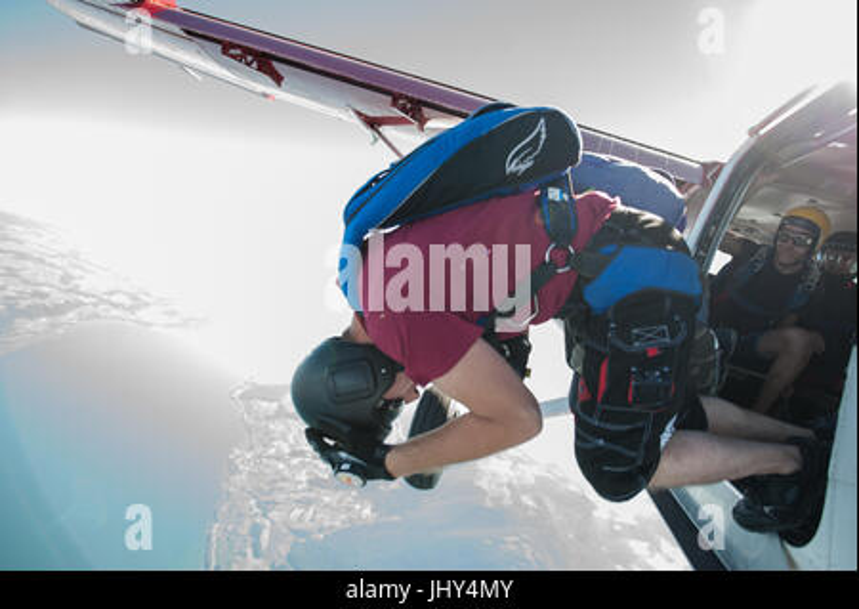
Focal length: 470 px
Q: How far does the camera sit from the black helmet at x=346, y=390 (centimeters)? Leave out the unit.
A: 99
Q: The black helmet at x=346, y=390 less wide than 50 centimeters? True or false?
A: true
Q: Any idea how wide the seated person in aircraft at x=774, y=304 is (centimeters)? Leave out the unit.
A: 43
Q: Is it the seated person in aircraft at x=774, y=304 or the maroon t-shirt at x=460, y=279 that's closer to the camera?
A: maroon t-shirt
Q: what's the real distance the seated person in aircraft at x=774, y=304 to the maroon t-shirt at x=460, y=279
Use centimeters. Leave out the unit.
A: 146
